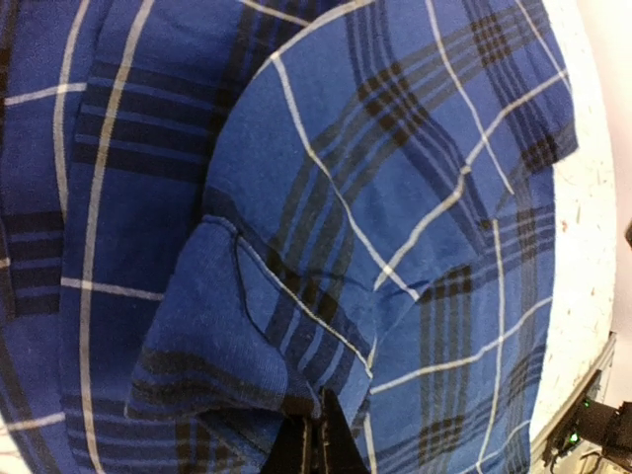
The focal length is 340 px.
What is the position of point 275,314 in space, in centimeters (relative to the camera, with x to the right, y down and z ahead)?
(-1.2, 2.6, 10.5)

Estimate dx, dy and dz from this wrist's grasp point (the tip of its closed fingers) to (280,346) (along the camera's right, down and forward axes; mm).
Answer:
(-10, -16, 9)

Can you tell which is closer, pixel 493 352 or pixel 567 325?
pixel 493 352

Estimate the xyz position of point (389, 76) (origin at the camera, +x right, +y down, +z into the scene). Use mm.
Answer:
(36, -72, 142)

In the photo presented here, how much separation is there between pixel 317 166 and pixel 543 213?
0.709ft

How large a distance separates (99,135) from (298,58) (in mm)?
79

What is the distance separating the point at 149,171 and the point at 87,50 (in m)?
0.05

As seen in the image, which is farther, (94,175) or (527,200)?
(527,200)

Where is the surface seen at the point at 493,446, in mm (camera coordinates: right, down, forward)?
(153, 182, 217)

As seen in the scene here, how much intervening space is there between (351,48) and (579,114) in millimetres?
358

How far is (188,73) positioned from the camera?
108 millimetres

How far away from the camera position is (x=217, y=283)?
94 millimetres

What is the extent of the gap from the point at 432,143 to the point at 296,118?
7.1 centimetres

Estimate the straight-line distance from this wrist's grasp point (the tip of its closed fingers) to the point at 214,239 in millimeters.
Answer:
58

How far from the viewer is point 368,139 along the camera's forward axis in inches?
5.35

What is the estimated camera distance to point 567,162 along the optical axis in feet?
0.92

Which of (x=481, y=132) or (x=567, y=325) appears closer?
(x=481, y=132)

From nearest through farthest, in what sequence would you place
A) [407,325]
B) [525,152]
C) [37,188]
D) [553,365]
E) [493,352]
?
1. [37,188]
2. [407,325]
3. [493,352]
4. [525,152]
5. [553,365]

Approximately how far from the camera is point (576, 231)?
294 mm

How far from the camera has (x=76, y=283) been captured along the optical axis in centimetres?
10.0

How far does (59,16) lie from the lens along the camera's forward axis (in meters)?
0.09

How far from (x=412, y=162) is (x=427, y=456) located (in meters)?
0.19

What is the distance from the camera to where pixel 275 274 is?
108 millimetres

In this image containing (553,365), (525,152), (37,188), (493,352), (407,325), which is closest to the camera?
(37,188)

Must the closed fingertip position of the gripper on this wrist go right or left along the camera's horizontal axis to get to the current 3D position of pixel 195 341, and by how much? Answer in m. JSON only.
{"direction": "left", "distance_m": 0.035}

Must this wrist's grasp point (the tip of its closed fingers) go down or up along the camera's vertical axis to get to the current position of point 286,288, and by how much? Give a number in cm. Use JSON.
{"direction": "up", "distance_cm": 3.3}

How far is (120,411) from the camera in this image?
0.10m
